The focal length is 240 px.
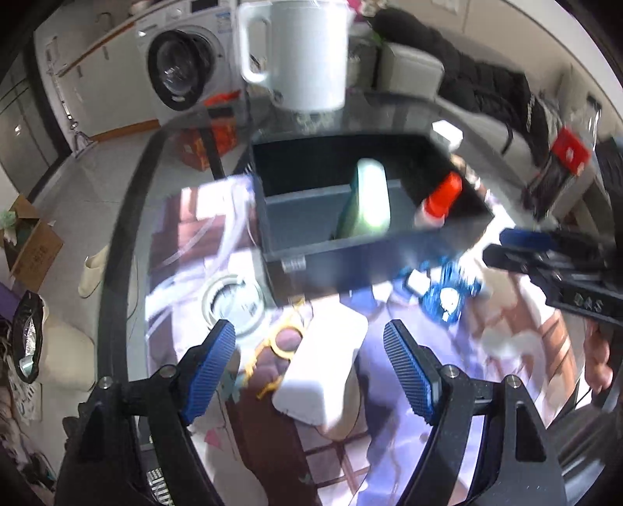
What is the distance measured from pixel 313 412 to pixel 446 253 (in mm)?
157

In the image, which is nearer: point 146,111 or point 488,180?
point 488,180

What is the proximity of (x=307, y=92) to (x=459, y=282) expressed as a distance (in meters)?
0.37

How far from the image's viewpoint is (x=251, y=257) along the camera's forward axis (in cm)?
20.3

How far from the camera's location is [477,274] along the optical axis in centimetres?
19.9

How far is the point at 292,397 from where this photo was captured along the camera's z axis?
0.438 ft

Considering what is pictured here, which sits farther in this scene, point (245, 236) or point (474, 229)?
point (245, 236)

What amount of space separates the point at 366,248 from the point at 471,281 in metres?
0.13

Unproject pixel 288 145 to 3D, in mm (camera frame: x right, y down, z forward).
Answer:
(-19, -100, 195)

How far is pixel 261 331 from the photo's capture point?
17.0 centimetres

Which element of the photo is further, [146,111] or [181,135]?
[146,111]

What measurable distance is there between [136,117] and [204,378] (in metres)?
1.93

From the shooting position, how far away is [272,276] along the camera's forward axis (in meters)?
0.13

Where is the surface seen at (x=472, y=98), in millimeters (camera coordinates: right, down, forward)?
(657, -650, 636)

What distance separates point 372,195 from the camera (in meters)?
0.13

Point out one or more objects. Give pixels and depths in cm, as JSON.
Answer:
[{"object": "white rectangular block", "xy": [323, 370], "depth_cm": 14.6}]

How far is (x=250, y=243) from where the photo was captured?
0.693 feet

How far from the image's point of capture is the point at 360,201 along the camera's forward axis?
12.8cm
